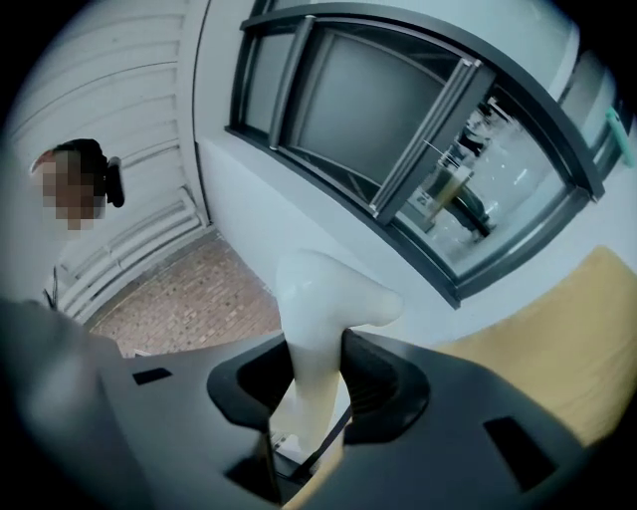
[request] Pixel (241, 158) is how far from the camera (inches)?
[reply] 29.6 inches
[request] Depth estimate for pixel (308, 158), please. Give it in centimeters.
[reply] 83.8 centimeters
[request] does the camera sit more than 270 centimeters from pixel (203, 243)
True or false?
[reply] false
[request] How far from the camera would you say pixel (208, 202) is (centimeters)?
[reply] 137.7 centimeters
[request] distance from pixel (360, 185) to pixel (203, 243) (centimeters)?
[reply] 169.0 centimeters
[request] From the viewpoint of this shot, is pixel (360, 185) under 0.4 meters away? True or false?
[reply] false
